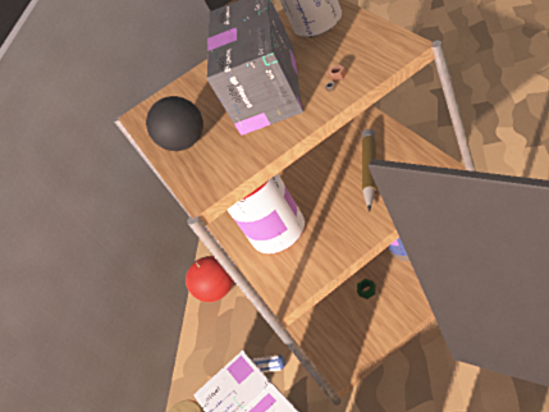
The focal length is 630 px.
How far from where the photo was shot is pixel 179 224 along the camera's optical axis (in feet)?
5.48

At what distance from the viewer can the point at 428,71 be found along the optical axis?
49.60 inches

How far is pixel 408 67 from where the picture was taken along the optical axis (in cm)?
63.1

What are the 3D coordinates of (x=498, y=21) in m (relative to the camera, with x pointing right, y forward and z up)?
(0.471, 1.275, 0.392)

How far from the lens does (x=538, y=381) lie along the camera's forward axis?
617 millimetres

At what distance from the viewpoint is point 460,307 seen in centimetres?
57.7

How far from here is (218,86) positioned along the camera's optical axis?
619mm

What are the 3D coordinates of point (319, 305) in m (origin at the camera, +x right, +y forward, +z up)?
(0.070, 0.967, -0.152)

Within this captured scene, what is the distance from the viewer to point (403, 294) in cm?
91.3

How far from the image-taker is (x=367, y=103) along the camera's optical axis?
24.80 inches

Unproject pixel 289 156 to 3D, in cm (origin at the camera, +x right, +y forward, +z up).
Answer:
(1.6, 61.9, 4.8)

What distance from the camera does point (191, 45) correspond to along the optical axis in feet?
6.57

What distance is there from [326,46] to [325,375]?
451 millimetres
